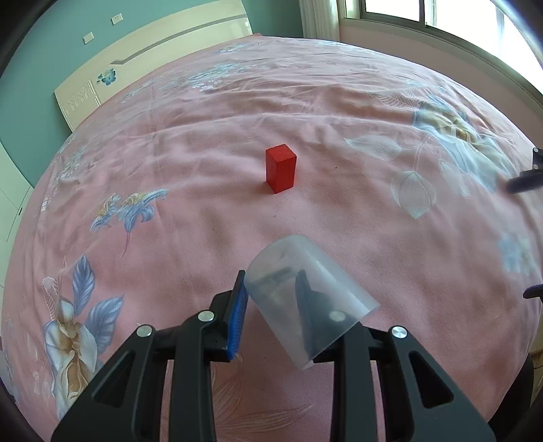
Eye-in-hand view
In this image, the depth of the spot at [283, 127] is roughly two hundred forty-one millimetres.
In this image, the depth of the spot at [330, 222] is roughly one hundred sixty-three millimetres.
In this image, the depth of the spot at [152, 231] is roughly one hundred seventy-eight millimetres.
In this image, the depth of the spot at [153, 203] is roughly one hundred ninety-five millimetres.
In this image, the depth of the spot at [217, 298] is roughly ninety-five millimetres.
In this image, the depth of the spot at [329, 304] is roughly seventy-six millimetres.
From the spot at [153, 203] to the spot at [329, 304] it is two hundred millimetres.
